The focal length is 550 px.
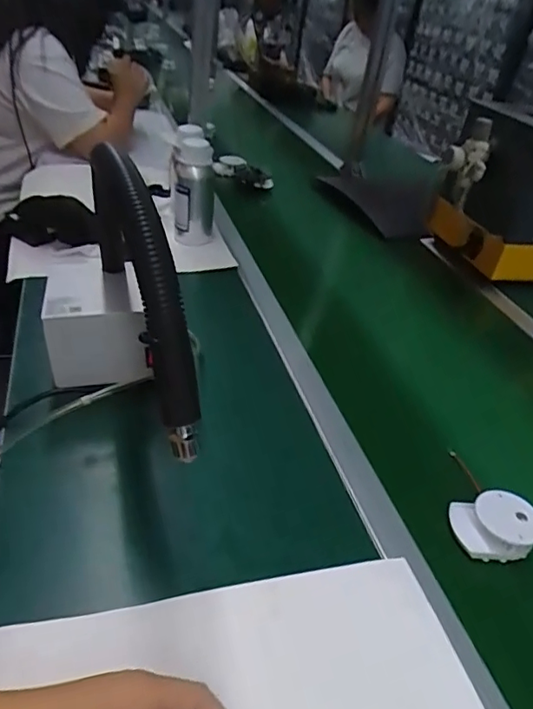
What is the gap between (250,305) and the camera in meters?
1.002

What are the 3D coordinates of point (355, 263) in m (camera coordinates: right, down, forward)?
(0.207, -0.213, 1.284)

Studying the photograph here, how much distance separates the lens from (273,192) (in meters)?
1.423

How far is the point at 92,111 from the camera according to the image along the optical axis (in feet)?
3.882

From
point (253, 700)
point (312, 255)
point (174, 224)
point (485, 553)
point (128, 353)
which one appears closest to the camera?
point (253, 700)

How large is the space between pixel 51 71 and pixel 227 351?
68.9cm

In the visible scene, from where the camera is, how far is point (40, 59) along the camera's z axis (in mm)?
1092

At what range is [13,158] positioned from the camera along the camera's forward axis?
1190 mm

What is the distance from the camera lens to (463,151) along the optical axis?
3.287 ft

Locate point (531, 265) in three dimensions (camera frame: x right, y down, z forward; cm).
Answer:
(48.6, -16.3, 101.0)

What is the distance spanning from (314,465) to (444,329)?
0.572 metres

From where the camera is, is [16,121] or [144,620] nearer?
[144,620]

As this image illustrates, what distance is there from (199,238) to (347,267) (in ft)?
1.345

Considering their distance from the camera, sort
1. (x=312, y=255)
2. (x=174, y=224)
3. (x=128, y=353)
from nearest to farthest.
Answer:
(x=128, y=353), (x=174, y=224), (x=312, y=255)

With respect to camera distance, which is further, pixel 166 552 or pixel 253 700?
pixel 166 552

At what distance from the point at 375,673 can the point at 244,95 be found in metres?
2.340

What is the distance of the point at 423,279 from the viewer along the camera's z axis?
3.990 ft

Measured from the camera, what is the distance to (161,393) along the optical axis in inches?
27.10

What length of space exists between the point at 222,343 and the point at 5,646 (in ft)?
2.316

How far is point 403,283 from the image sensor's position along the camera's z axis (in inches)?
49.05

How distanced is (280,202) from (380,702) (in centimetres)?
120.6

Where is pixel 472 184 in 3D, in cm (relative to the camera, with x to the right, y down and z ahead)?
(37.9, -31.3, 101.2)

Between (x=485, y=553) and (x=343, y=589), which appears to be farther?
(x=485, y=553)
